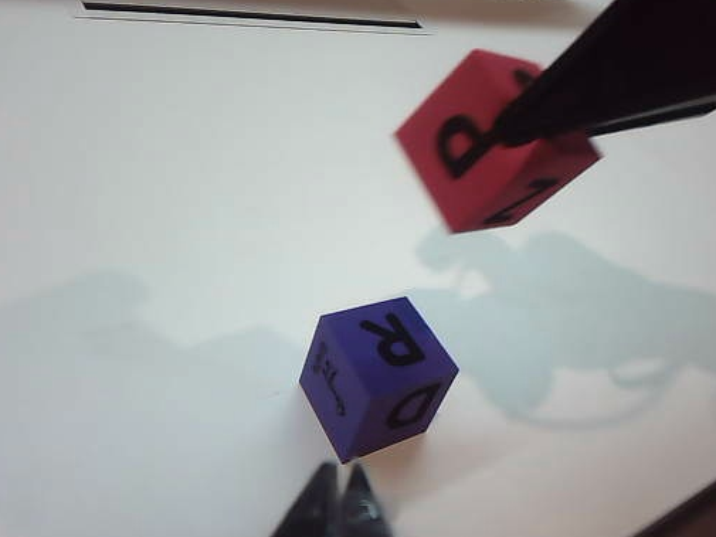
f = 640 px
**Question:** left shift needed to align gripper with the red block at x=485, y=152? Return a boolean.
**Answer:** False

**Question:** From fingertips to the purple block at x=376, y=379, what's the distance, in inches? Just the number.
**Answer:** 7.7

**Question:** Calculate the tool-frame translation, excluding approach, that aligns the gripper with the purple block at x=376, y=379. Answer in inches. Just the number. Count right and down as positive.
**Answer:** -0.2, 4.6

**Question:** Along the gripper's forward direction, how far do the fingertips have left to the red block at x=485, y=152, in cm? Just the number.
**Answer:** 16.9

